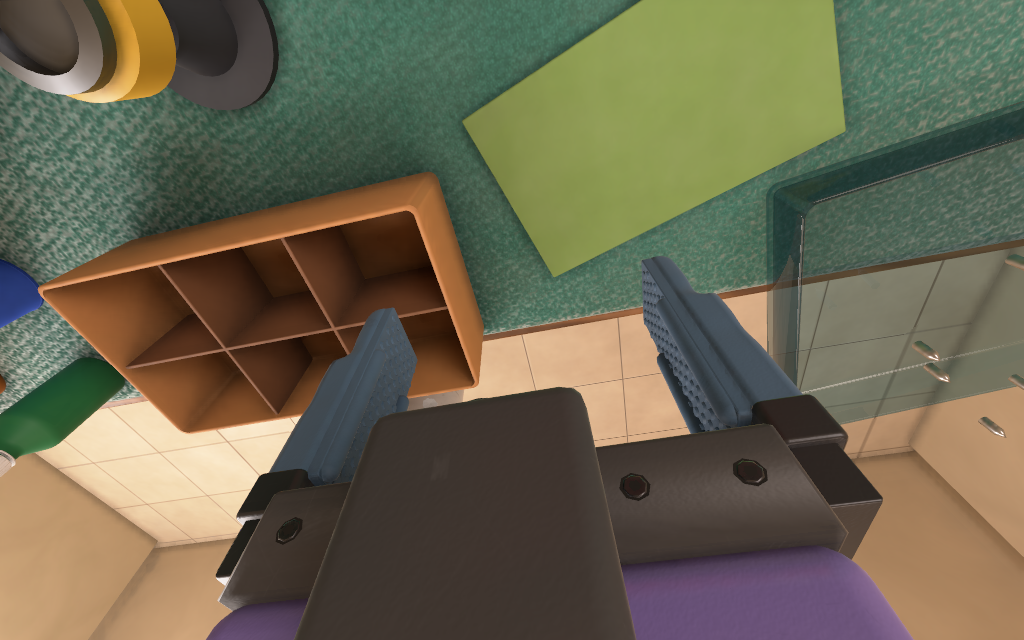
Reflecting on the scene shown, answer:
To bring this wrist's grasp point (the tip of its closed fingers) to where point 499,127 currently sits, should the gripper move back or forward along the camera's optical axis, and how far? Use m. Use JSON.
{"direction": "forward", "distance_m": 0.154}

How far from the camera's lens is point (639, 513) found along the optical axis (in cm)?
6.1

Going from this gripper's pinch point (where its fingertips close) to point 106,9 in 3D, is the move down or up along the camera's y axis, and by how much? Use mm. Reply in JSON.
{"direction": "up", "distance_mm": 142}

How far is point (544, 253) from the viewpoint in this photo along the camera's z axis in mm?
373

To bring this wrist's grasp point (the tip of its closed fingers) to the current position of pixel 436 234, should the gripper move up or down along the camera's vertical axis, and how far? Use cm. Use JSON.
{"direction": "up", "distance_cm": 6.2}

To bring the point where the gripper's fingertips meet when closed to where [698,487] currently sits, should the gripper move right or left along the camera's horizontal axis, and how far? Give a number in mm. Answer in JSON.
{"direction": "right", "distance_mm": 26}

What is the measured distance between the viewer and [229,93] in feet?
0.968

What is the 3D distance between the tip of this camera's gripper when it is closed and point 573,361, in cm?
126.3

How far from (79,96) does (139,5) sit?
58mm

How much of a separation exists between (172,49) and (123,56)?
0.027 metres

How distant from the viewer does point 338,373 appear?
0.125 metres

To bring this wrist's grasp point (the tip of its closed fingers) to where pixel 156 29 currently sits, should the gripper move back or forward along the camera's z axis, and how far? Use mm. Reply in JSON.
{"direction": "forward", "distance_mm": 46}

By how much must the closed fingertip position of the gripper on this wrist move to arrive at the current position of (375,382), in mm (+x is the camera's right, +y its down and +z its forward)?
(-46, 22, -34)

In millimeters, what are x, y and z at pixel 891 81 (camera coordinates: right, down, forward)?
(288, -181, 301)

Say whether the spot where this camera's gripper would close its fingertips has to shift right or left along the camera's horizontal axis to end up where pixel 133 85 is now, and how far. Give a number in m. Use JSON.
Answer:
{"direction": "left", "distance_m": 0.198}

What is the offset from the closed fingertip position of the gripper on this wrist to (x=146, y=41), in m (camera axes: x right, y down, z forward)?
(-0.186, -0.137, 0.041)

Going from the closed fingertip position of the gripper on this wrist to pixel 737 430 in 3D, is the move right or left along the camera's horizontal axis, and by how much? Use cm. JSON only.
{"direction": "right", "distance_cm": 3.6}

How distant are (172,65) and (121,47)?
0.028 metres

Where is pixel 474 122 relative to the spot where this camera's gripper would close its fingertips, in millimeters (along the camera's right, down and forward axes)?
(-33, -151, 152)

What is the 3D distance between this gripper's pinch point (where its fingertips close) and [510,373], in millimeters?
1281
